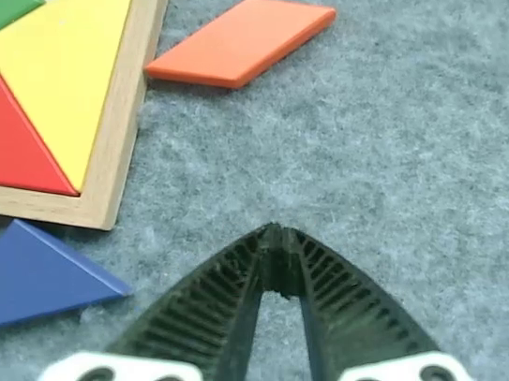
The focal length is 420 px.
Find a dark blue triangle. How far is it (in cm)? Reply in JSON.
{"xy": [41, 273], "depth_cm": 13.9}
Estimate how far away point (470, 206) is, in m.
0.157
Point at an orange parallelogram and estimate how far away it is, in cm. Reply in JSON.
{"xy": [240, 40], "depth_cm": 15.8}
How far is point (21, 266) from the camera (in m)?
0.139
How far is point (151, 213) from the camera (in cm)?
15.3
